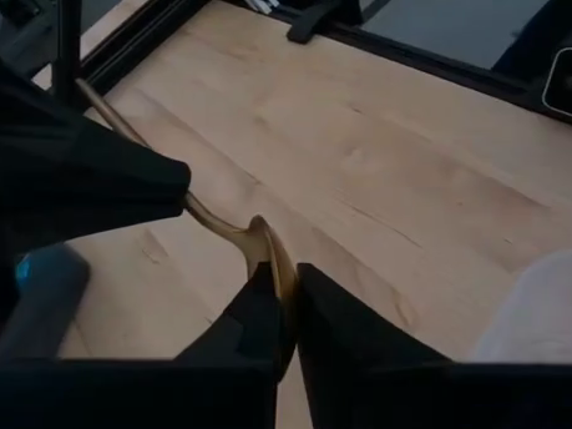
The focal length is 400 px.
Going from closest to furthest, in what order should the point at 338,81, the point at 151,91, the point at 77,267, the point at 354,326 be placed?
the point at 354,326 → the point at 77,267 → the point at 338,81 → the point at 151,91

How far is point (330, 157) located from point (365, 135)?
0.031m

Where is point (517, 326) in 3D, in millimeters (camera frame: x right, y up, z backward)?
(117, -57, -212)

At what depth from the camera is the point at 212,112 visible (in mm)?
375

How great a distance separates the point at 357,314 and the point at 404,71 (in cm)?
29.4

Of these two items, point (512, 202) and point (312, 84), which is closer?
point (512, 202)

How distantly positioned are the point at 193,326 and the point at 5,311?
118 millimetres

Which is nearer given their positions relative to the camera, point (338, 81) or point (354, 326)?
point (354, 326)

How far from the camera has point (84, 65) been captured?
0.449 meters

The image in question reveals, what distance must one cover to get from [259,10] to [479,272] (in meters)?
0.351

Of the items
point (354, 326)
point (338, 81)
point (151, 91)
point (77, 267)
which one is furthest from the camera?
point (151, 91)

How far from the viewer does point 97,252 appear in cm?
33.0

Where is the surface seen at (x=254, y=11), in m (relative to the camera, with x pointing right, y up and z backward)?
(-0.035, 0.222, -0.440)

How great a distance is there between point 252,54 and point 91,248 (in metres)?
0.241

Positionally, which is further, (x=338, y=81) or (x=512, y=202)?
(x=338, y=81)

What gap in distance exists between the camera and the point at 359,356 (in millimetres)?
62

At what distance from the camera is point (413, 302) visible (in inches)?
9.21

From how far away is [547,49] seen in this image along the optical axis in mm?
292

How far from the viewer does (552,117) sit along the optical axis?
265 mm

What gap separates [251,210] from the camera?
302mm

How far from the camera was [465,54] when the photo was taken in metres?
0.315

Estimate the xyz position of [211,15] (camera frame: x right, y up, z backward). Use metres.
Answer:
(-0.088, 0.233, -0.465)

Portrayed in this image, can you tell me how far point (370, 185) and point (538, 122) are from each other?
111 mm
